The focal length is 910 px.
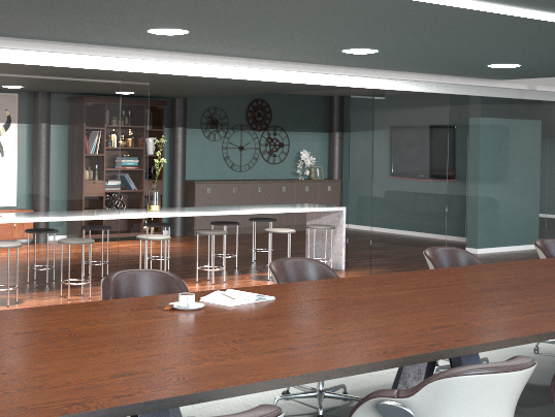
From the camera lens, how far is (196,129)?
13.9 m

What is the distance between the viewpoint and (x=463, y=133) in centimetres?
883

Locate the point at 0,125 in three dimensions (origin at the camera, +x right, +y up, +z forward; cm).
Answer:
(-181, 54, 586)

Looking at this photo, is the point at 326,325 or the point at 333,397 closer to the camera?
the point at 326,325

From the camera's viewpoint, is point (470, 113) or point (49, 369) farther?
point (470, 113)

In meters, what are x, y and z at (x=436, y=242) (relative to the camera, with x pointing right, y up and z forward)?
(1.47, -0.31, 8.68)

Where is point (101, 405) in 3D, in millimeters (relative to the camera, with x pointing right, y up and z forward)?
(-442, -493, 2299)

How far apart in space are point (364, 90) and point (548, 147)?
2.69 meters

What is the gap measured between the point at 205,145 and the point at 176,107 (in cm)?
89

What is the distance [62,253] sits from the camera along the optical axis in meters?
6.22

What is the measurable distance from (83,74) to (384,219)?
3196 mm

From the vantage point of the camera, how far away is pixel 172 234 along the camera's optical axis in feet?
44.5

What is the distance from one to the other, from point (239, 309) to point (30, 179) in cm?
283

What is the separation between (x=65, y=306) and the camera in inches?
144

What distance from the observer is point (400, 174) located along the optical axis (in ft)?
27.3

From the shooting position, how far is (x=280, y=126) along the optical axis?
14971mm

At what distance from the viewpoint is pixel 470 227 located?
898cm

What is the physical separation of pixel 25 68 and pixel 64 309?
2839 millimetres

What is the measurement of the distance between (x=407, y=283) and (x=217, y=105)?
9.91m

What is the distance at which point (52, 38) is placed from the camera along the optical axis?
578 centimetres

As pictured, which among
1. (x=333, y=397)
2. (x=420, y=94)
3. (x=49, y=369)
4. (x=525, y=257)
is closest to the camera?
(x=49, y=369)

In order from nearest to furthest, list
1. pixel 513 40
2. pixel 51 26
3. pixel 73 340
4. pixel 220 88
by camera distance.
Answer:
pixel 73 340 < pixel 51 26 < pixel 513 40 < pixel 220 88

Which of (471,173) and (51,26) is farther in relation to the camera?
(471,173)
